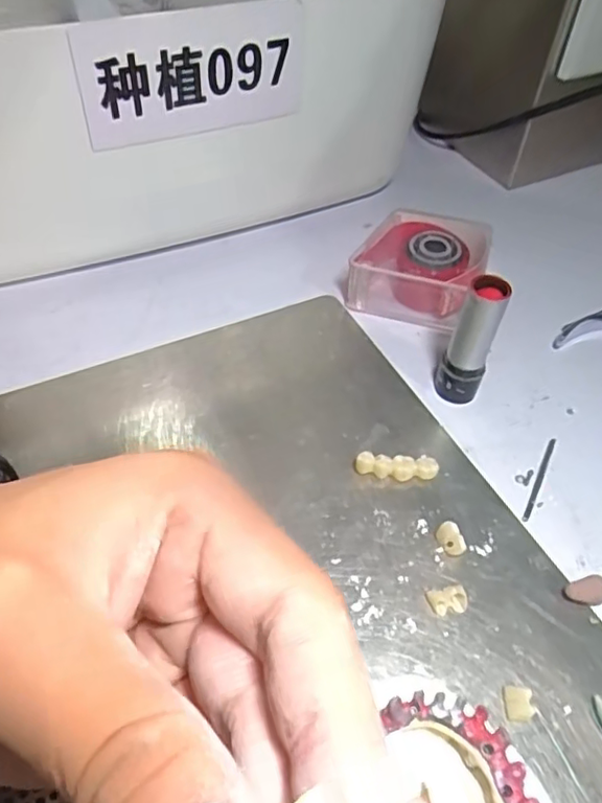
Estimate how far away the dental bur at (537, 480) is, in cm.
24.9
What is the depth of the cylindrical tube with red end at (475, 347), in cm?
25.6
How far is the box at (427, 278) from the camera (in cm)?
30.8
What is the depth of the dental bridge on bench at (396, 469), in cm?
24.5
